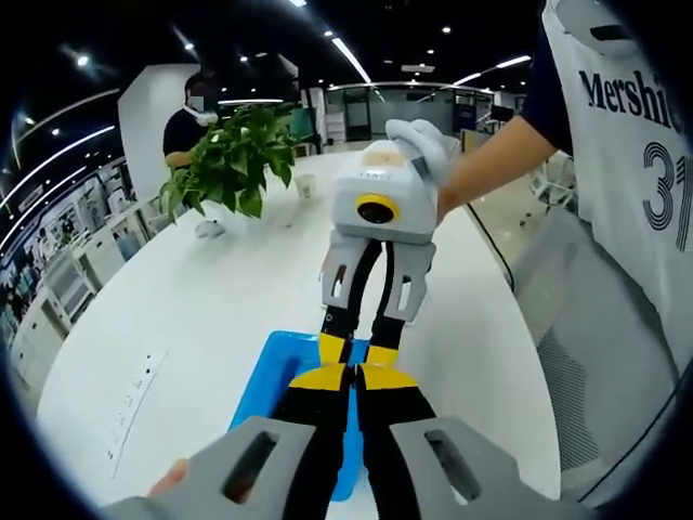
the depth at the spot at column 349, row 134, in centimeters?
573.9

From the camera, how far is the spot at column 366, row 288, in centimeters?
37.3

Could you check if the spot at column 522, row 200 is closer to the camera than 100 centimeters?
No.

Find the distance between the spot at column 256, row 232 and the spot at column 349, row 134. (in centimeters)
620.2

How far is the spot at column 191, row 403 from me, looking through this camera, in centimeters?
20.8

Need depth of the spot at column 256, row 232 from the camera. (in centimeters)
59.7

